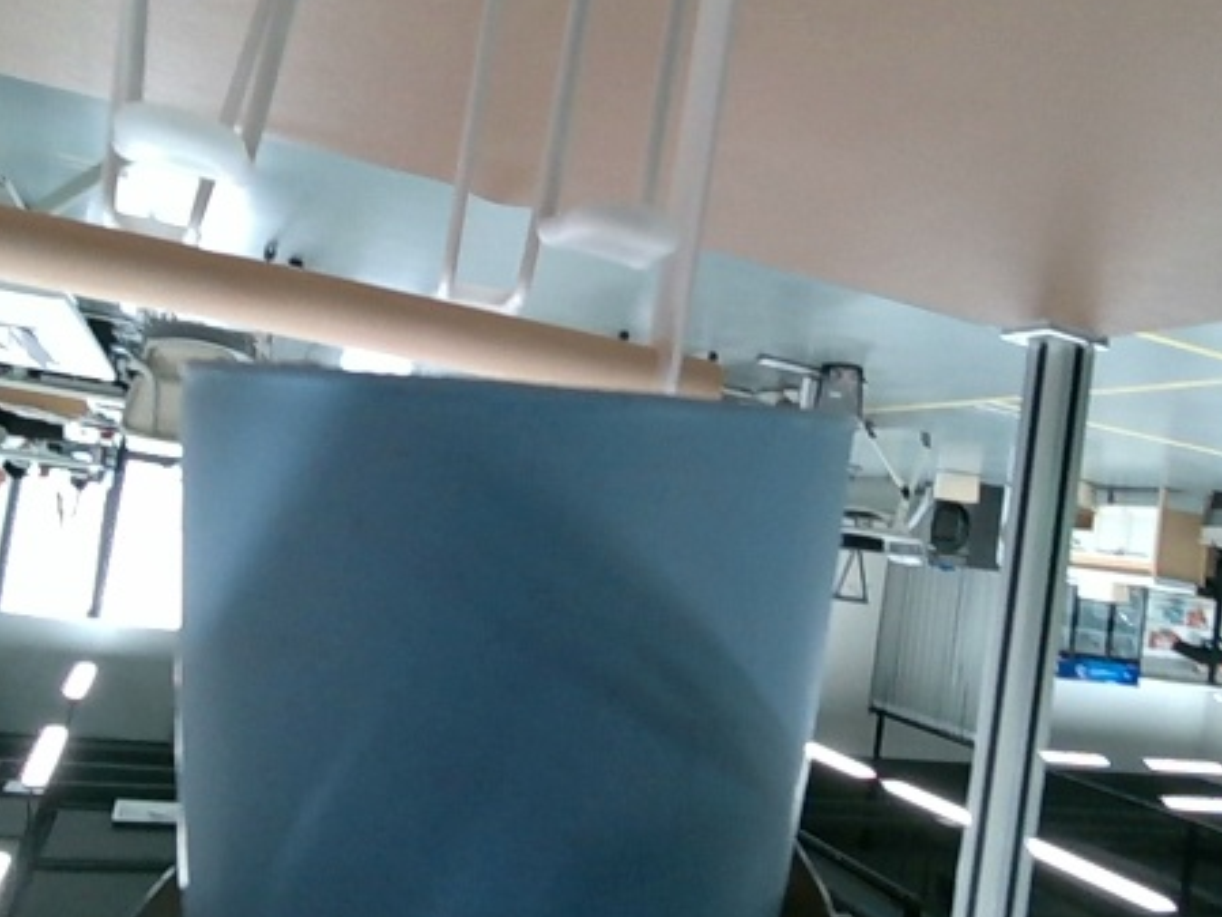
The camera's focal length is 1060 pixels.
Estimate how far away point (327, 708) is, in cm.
9.7
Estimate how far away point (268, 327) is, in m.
0.201
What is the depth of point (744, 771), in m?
0.105
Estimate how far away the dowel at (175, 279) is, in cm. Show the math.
Real size ≈ 1.3 cm
Edges: (169, 312), (183, 243)
Size in the image = √((183 - 169)² + (312 - 243)²) = 70 px
Depth = focal length × real size / size in the image = 1060 × 1.3 / 70 = 19.7 cm
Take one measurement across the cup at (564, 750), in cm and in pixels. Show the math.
Real size ≈ 6.4 cm
Edges: (180, 729), (805, 764)
Size in the image = √((805 - 180)² + (764 - 729)²) = 626 px
